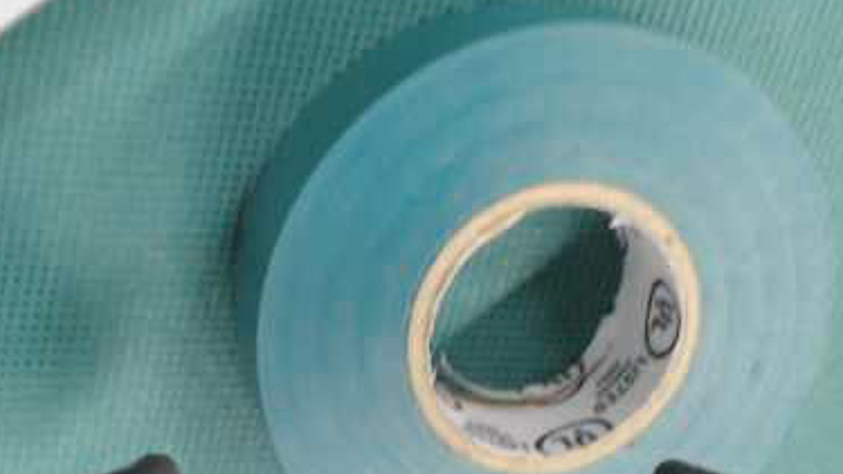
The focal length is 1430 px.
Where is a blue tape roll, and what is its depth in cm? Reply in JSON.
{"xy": [497, 113], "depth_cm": 15.7}
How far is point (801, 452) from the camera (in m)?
0.206
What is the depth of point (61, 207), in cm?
16.6
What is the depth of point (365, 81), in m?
0.160
